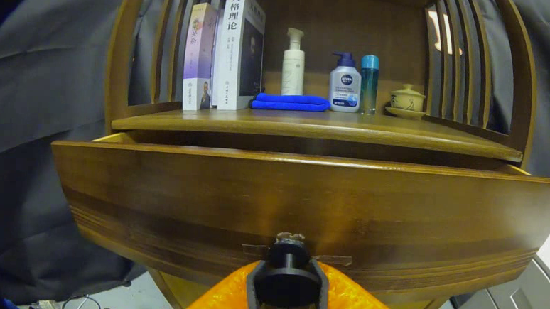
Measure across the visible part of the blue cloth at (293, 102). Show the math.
Actual size ≈ 13.0 cm
Edge pixels: (252, 100), (328, 104)
Apparent size = sqrt((328 - 252)^2 + (104 - 100)^2) = 76 px
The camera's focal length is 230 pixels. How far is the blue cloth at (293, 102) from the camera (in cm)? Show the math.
Distance = focal length * actual size / apparent size = 230 * 13.0 / 76 = 39.3 cm
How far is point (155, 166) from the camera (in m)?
0.14
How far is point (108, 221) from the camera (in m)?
0.17
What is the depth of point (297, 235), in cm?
14.2
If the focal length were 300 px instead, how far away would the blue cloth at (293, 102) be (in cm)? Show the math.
Distance = focal length * actual size / apparent size = 300 * 13.0 / 76 = 51.3 cm
